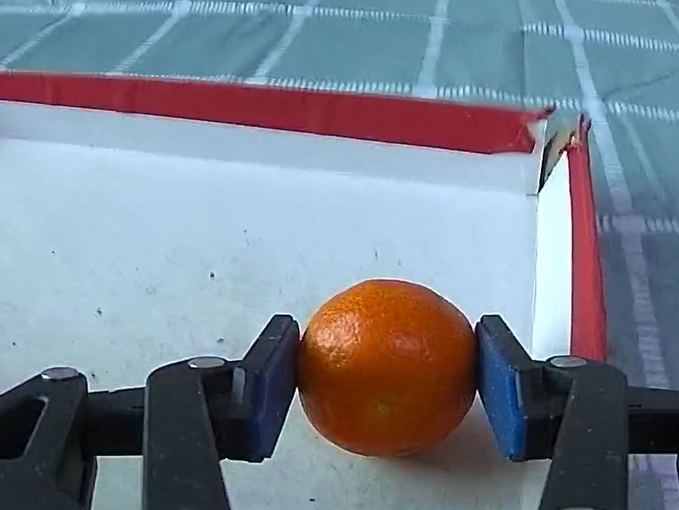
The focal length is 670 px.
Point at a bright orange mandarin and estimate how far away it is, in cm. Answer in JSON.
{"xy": [390, 351], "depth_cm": 12.1}
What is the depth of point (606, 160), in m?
0.288
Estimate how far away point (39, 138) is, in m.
0.288
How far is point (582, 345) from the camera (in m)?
0.157
